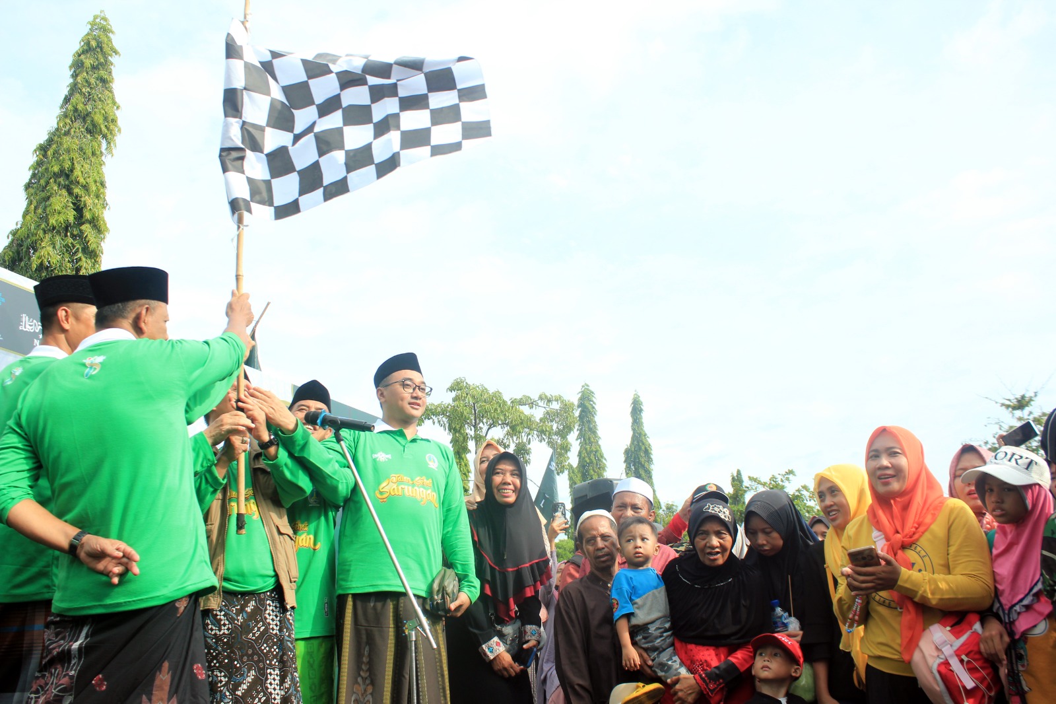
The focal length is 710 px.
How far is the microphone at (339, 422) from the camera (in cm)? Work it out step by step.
Opposite edges: (305, 413), (372, 431)
Actual span across the view ≈ 36.7 cm
Span in pixels = sqrt((372 - 305)^2 + (431 - 413)^2) = 69 px
Distance from the camera = focal length * actual span / span in pixels = 710 * 36.7 / 69 = 377.6 cm
